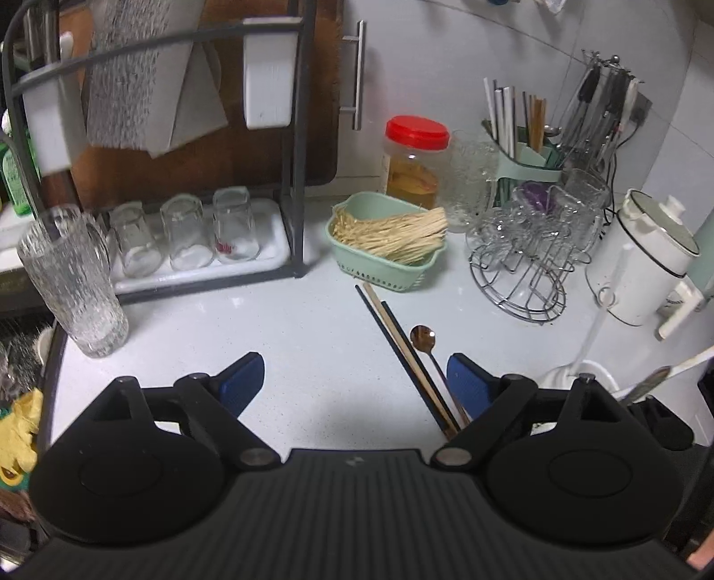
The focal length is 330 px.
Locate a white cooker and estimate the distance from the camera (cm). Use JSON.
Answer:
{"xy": [643, 263], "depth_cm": 37.0}

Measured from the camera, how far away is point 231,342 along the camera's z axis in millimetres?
339

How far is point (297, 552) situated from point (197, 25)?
1.042 ft

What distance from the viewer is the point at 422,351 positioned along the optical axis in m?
0.363

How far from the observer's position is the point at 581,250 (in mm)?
476

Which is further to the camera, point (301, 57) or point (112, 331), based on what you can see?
point (112, 331)

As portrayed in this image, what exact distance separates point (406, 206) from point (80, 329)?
0.442 meters

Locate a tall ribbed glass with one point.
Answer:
(73, 281)

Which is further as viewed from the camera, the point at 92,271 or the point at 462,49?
the point at 462,49

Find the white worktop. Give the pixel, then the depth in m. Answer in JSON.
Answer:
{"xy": [286, 344], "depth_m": 0.349}

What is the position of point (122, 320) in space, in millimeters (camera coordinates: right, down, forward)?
(-267, 46, 313)

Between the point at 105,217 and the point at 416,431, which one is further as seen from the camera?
the point at 105,217

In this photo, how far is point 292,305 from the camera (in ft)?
1.269

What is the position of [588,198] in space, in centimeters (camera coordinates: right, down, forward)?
(38.4, -13.5, 44.6)

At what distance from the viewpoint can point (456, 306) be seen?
0.421 metres

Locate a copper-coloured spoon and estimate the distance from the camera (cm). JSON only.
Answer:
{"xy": [425, 339], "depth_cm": 36.3}

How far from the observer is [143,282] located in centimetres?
34.8

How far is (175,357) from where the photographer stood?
1.028ft

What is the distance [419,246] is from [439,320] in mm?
94

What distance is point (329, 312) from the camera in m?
0.388

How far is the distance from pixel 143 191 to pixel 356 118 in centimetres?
28.9

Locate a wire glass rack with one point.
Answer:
[527, 286]
